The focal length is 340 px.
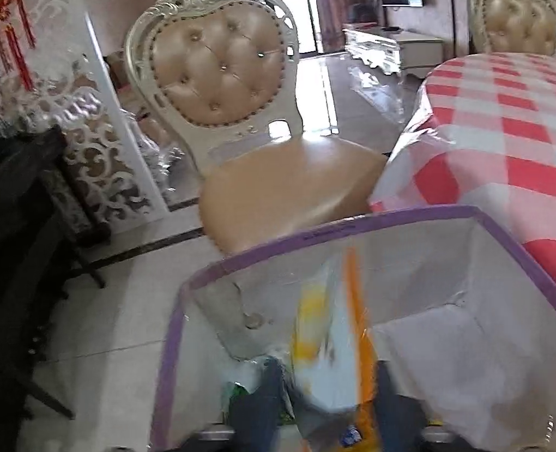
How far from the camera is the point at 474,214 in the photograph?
219 mm

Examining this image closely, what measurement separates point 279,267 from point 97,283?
155.3 centimetres

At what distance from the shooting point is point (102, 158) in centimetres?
162.0

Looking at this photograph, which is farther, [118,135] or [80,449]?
[118,135]

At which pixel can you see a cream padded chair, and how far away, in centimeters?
(242, 86), 97.6 centimeters

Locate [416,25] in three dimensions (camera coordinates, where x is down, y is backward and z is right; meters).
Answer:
(-2.281, -3.006, 1.387)

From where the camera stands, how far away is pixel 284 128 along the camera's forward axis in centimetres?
109.1

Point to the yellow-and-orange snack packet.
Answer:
(330, 337)

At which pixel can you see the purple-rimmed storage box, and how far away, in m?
[503, 284], 0.196 m

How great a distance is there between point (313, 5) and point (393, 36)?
190.5 centimetres

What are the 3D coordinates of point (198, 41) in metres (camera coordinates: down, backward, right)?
(-0.549, -0.870, -0.248)

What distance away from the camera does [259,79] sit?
3.253 feet

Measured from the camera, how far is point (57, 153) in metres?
1.389

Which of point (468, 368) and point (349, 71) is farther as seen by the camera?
point (349, 71)

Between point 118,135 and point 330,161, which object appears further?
point 118,135

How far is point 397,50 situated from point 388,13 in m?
1.475

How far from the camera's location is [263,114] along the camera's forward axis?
3.422 feet

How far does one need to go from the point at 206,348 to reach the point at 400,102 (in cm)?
273.9

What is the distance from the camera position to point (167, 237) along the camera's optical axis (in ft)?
5.425

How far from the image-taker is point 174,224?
5.687ft
